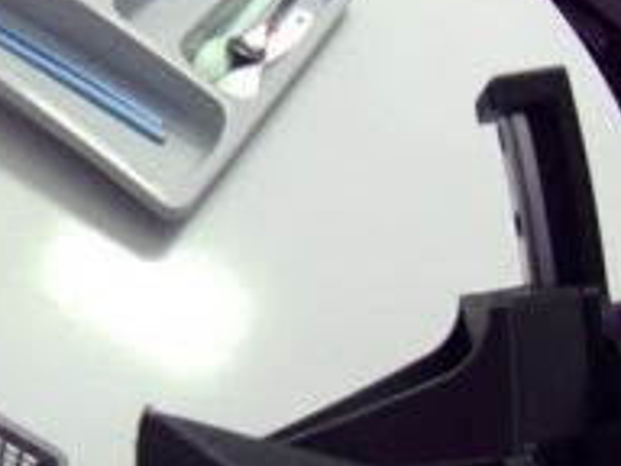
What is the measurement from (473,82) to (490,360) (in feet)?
1.587

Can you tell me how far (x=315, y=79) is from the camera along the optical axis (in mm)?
525

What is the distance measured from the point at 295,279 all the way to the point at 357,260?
0.154 feet

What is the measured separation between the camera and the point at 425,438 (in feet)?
0.491

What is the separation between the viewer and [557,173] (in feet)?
0.528

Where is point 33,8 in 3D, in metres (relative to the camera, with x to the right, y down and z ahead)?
(-0.173, -0.149, 0.438)

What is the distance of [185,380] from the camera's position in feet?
1.238

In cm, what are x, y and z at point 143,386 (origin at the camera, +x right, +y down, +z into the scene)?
(-8.4, 8.0, 36.7)

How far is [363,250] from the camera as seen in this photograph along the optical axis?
18.29 inches

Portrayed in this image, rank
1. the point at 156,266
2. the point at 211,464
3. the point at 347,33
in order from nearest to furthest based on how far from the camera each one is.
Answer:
the point at 211,464, the point at 156,266, the point at 347,33

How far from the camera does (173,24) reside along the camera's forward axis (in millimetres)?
487

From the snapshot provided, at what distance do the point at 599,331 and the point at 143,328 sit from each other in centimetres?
28.1

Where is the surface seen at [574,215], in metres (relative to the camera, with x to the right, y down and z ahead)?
(0.060, -0.004, 0.158)

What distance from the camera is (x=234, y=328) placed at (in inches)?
15.87

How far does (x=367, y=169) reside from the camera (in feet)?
1.637

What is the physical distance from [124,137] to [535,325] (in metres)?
0.340

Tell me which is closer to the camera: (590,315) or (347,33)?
(590,315)

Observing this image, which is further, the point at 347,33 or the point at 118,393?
the point at 347,33

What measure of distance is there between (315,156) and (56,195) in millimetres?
174

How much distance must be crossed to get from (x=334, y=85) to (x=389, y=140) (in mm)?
56

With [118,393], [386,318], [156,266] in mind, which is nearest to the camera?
[118,393]

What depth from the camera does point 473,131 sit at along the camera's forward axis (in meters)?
0.563

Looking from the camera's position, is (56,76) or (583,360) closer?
(583,360)
